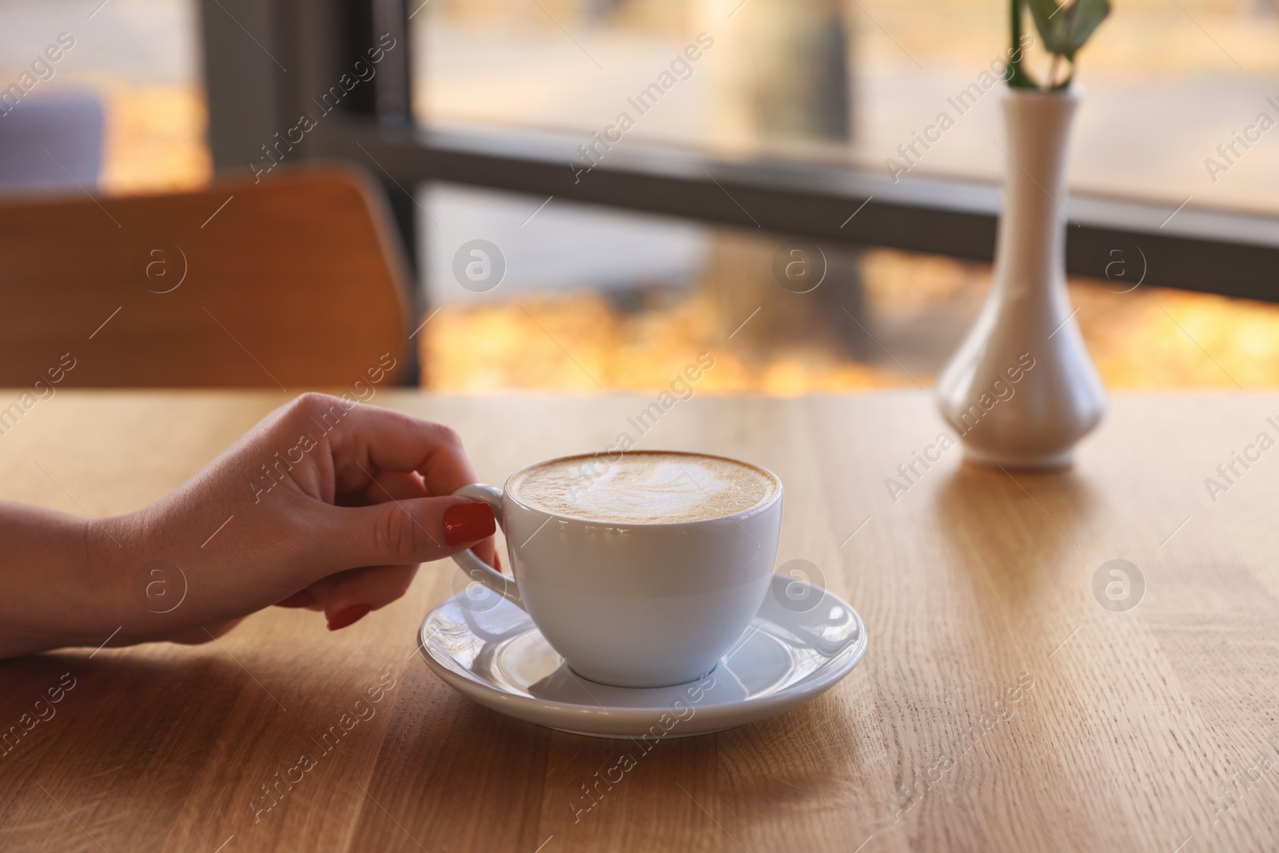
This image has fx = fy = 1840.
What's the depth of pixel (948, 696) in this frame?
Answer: 62.8cm.
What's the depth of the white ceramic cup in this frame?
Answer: 59.4cm.
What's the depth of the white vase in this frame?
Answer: 89.7cm.
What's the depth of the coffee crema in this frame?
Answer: 63.1cm.
